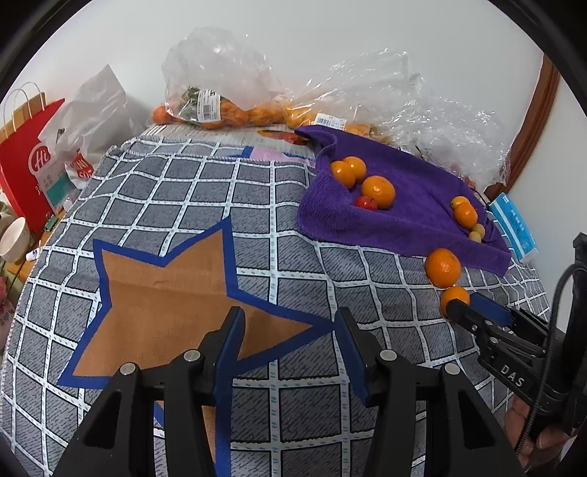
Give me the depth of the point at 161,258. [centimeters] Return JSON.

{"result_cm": 15.1}

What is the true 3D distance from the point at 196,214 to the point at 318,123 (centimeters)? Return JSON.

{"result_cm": 28.8}

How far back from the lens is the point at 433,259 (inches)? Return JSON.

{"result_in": 7.6}

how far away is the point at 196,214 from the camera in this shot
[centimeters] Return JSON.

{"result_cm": 19.0}

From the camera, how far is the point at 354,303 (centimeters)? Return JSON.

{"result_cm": 16.6}

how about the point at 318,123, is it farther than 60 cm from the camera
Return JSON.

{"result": false}

